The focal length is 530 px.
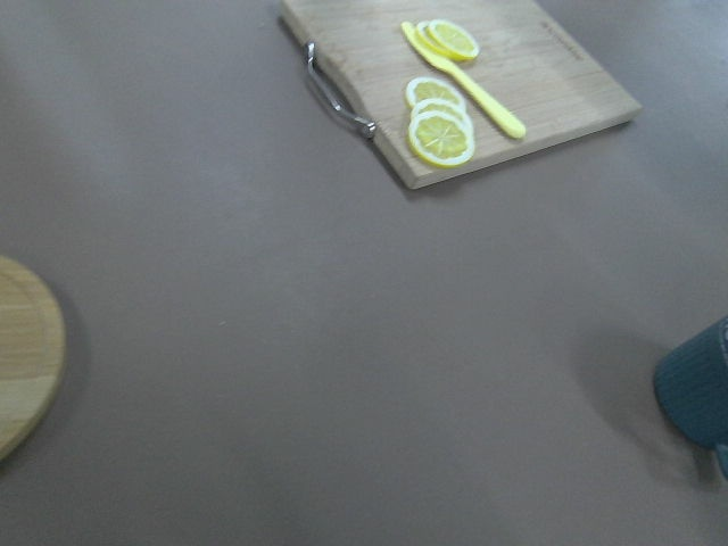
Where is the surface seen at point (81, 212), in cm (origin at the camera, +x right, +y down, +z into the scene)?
(-18.2, -4.1, 34.0)

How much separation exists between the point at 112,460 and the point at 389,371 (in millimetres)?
164

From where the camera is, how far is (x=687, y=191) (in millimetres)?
546

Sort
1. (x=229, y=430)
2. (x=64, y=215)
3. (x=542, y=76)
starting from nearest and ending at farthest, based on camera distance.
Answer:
(x=229, y=430) → (x=64, y=215) → (x=542, y=76)

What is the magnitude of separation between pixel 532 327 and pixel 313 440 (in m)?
0.19

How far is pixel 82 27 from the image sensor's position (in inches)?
17.04

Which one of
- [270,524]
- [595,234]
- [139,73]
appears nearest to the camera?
[270,524]

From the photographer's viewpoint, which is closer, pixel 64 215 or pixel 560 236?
pixel 64 215

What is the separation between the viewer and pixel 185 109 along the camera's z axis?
414mm

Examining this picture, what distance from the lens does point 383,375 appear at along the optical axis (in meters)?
0.34

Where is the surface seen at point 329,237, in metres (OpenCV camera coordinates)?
(-0.026, -0.028, 0.383)

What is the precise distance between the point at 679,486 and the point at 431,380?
18.1 centimetres

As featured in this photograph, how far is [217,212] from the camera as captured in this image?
1.212 feet

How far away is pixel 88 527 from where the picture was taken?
24.9cm

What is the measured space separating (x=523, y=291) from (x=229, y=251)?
22.1 cm

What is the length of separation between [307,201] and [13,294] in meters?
0.20

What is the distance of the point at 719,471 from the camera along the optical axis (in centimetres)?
36.5

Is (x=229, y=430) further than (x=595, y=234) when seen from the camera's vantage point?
No

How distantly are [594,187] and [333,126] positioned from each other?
256mm

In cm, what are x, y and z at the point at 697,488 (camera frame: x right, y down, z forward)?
(22.3, 14.2, 35.2)

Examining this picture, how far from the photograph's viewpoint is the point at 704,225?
52.1cm

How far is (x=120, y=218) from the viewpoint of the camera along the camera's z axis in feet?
1.13

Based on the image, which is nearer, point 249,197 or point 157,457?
point 157,457
